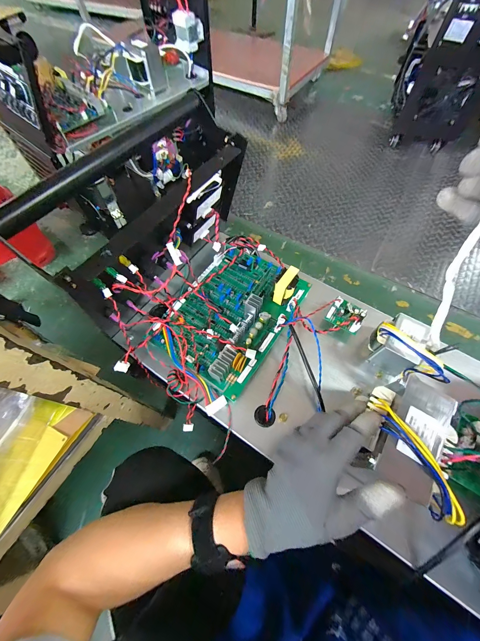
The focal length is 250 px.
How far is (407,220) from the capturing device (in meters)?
1.123

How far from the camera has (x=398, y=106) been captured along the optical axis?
135.3cm

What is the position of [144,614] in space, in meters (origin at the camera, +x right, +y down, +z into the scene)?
(-0.123, 0.377, 0.325)

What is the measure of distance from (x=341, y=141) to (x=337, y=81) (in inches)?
13.53

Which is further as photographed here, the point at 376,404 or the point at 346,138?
the point at 346,138

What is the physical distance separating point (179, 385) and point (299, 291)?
247 mm

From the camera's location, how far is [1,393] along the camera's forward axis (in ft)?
1.191

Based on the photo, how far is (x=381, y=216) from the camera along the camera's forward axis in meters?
1.137

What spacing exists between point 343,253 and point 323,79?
1.424 m

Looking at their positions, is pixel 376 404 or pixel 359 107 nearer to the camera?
pixel 376 404

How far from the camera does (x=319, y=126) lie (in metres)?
1.811

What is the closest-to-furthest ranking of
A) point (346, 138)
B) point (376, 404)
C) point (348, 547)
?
point (376, 404)
point (348, 547)
point (346, 138)

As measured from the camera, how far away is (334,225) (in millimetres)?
1117

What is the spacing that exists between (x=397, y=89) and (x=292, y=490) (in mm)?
2015

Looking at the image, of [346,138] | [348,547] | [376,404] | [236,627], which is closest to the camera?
[376,404]

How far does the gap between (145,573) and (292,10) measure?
73.01 inches

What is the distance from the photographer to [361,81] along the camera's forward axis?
165.1 cm

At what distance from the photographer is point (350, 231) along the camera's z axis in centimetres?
109.7

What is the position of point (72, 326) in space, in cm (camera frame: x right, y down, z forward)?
(-53.8, 2.0, 81.3)

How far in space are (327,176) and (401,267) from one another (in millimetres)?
633

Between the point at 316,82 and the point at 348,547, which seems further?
the point at 316,82

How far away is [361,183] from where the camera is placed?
1278 mm

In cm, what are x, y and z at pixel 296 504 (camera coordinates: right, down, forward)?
(5.1, 16.5, 22.7)
